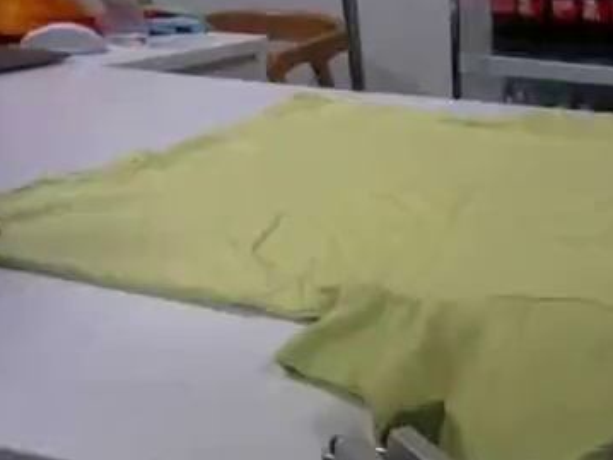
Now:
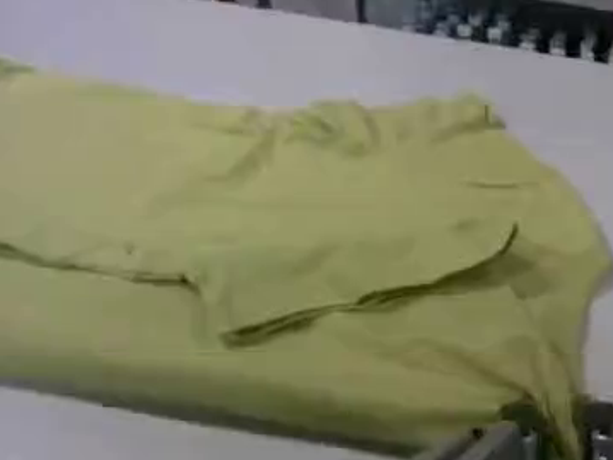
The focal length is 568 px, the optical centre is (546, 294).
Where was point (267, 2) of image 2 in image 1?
hidden
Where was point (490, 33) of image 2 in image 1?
hidden
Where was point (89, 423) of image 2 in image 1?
[299, 437]
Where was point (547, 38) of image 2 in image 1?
out of view
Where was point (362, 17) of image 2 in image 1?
hidden
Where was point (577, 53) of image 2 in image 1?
out of view
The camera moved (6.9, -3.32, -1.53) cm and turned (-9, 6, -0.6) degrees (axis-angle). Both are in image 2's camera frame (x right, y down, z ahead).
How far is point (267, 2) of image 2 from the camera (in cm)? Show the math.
Match in image 1: hidden, so can't triangulate
Estimated depth ≈ 193.1 cm
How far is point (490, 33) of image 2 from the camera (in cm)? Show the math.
Match in image 1: hidden, so can't triangulate
Estimated depth ≈ 136.6 cm
